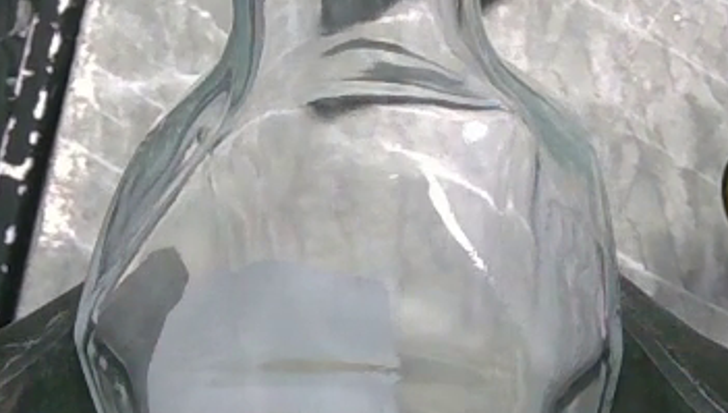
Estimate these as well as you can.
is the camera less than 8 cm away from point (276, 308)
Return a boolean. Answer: false
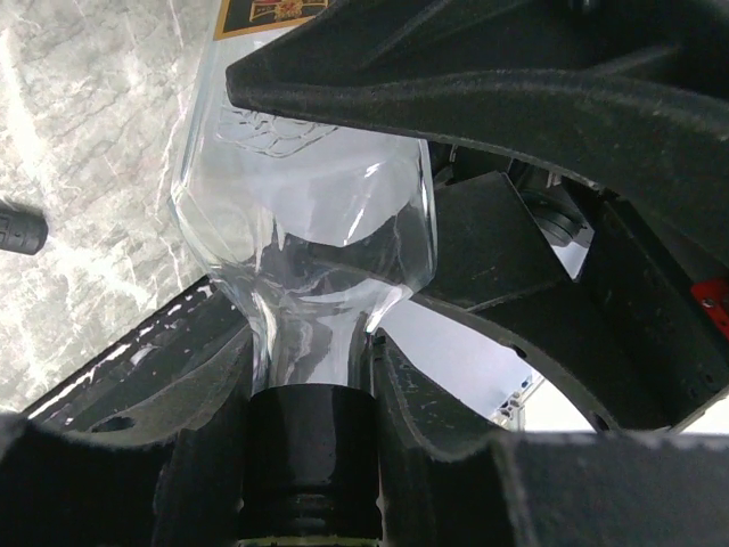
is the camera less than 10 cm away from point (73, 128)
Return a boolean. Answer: false
